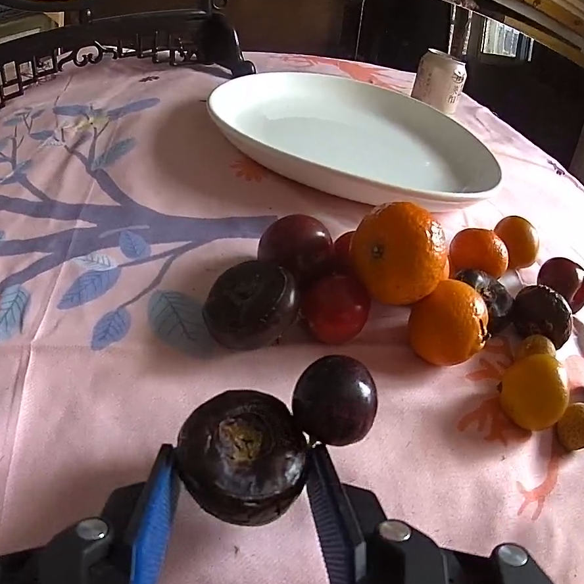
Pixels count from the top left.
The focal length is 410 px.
Operator: Does the small dark plum at pixel (334, 394) measure less than 16 mm from side to side? Yes or no?
Robot: No
Operator: Does the cherry at pixel (334, 309) measure less than 61 mm from side to side? Yes or no?
Robot: Yes
Operator: From the camera, how far is the small dark plum at pixel (334, 394) in millimeters?
Robot: 117 mm
Operator: From this vantage point, how far off is the white oval plate in millimeters?
Robot: 317 mm
Operator: Order the cherry at pixel (334, 309) and the dark wrinkled passion fruit at pixel (239, 448) by distance to the camera: which is closest?
Robot: The dark wrinkled passion fruit
